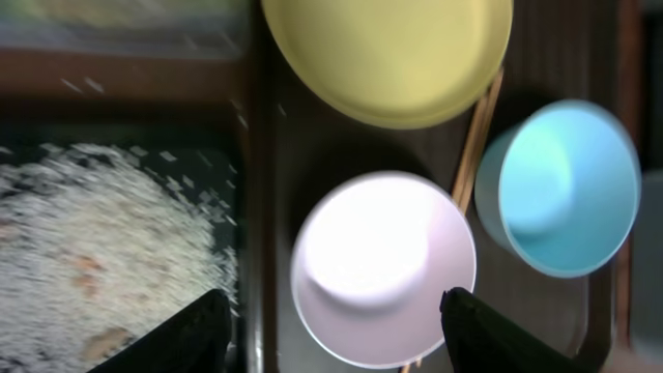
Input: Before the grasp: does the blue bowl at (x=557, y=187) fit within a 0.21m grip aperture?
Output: yep
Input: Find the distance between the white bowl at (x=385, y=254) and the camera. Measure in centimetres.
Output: Along the camera's viewing axis, the white bowl at (x=385, y=254) is 25.4cm out.
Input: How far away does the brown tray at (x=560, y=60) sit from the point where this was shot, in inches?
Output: The distance from the camera to the brown tray at (x=560, y=60) is 11.3in.
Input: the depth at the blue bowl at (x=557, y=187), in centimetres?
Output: The estimated depth of the blue bowl at (x=557, y=187) from the camera is 28.0cm.
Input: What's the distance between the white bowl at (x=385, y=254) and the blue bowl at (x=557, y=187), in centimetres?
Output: The distance separating the white bowl at (x=385, y=254) and the blue bowl at (x=557, y=187) is roughly 15.9cm.
